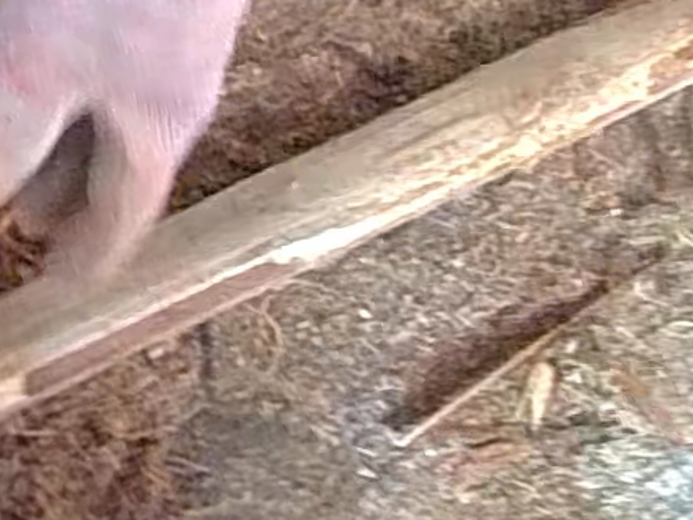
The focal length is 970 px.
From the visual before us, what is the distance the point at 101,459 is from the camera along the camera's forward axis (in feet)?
1.68

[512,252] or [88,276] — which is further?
[512,252]

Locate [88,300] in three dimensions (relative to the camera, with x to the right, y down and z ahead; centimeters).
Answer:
(-13.1, 2.0, 49.3)

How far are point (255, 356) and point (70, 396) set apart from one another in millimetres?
102

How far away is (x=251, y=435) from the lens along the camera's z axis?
1.720 feet

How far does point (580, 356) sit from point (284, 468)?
171mm

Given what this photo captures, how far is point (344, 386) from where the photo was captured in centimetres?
53.3

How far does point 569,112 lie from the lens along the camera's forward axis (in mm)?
548

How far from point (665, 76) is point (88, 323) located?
35.4cm

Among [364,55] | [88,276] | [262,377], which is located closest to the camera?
[88,276]

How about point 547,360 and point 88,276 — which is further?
point 547,360

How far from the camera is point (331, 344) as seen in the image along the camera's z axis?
54.2cm

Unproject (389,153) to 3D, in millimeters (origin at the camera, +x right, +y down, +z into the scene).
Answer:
(24, -59, 535)

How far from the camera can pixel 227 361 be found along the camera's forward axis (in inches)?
21.15

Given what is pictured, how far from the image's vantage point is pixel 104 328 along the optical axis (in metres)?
0.48

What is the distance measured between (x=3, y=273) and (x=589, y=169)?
34.2 cm

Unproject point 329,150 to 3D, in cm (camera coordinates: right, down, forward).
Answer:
(-0.9, -6.1, 54.3)

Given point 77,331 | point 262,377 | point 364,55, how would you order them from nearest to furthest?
point 77,331, point 262,377, point 364,55

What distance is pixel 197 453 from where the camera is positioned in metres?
0.52

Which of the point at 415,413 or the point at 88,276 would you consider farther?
the point at 415,413

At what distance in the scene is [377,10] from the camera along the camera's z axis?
2.007 feet

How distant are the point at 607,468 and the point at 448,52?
0.26m

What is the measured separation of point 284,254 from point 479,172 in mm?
119
